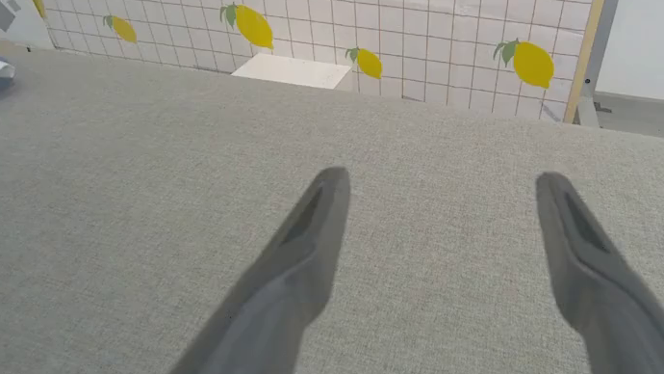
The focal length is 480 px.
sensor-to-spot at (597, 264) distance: 74 millimetres
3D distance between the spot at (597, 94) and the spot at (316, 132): 791 millimetres
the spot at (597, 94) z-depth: 911 millimetres
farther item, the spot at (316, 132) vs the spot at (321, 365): the spot at (316, 132)
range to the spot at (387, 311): 254 millimetres
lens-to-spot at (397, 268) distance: 275 millimetres
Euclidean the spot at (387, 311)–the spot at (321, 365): 42 millimetres
